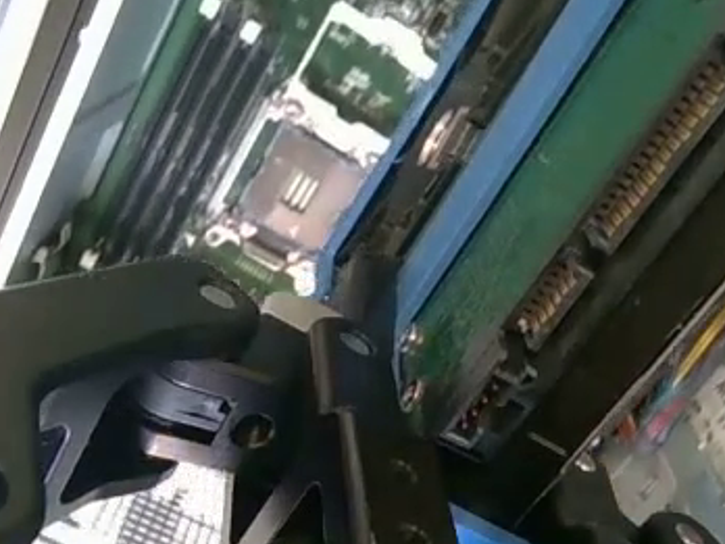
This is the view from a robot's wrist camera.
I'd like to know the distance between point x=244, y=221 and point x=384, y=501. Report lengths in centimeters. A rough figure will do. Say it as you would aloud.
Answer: Thirty-eight centimetres
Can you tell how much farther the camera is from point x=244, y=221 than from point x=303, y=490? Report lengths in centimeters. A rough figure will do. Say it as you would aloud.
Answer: Thirty-six centimetres
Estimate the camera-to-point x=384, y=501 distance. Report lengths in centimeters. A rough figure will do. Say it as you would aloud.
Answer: Eight centimetres
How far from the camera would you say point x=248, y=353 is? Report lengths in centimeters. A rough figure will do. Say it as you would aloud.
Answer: Eleven centimetres
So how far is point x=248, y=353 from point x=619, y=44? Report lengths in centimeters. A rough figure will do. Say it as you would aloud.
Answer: Six centimetres
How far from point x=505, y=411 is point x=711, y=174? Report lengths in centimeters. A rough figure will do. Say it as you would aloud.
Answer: Four centimetres
